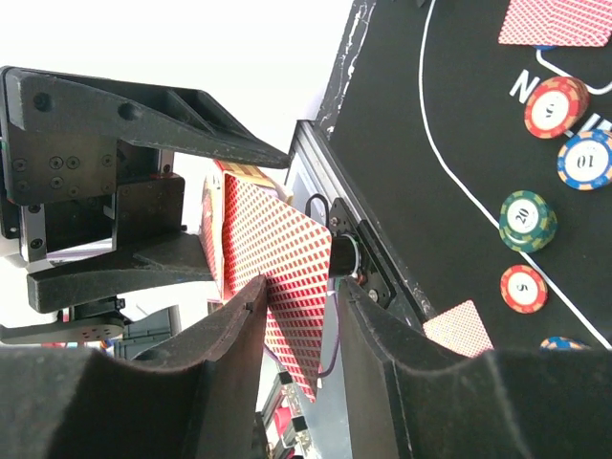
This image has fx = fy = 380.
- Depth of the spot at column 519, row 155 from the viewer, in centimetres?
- About 31.9cm.
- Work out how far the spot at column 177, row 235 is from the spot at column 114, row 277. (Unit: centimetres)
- About 5.1cm, straight-line.
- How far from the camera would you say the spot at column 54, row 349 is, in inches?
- The spot at column 54, row 349 sits about 1.3in away.
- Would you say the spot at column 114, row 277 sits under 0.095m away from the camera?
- no
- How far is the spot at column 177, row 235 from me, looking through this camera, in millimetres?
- Its depth is about 243mm.
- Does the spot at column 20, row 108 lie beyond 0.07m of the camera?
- yes
